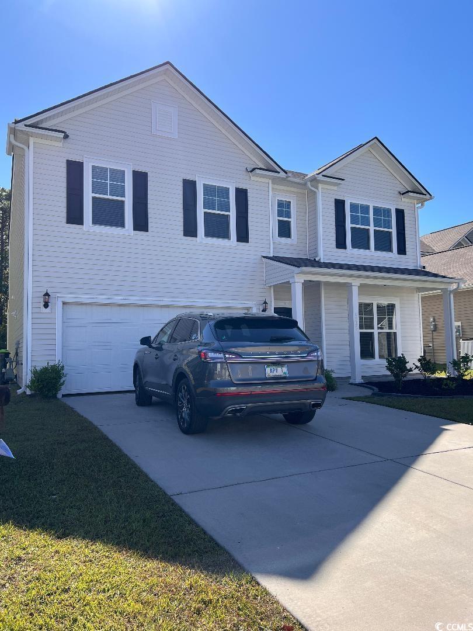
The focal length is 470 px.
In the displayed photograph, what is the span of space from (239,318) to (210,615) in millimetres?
4297

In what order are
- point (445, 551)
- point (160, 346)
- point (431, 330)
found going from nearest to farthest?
point (445, 551)
point (160, 346)
point (431, 330)

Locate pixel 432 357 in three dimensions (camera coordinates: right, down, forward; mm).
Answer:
(8791, 1894, 21094)

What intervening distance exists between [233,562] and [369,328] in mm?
13083

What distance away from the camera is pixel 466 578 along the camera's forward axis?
9.59ft

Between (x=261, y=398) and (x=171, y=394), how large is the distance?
177 centimetres

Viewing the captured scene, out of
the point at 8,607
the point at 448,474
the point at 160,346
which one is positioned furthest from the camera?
the point at 160,346

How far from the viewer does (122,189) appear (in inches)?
473

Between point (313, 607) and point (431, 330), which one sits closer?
point (313, 607)

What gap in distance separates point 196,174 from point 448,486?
414 inches

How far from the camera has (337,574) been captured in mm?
2973

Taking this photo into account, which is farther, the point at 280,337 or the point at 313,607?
the point at 280,337

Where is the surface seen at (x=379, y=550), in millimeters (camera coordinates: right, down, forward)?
(1004, 1642, 3303)

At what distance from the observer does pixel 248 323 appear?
6.49 metres

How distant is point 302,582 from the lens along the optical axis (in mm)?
2895

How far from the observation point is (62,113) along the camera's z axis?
448 inches

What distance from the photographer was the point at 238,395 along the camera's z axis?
5.91 meters

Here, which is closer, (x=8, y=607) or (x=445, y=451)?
(x=8, y=607)

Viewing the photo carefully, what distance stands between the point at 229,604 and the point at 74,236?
33.3 feet

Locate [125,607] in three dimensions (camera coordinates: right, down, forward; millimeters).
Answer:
(-606, 1597, 2582)

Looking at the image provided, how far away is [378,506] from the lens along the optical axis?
13.5 ft

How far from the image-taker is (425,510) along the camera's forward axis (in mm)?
4008

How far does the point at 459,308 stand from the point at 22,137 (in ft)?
58.8
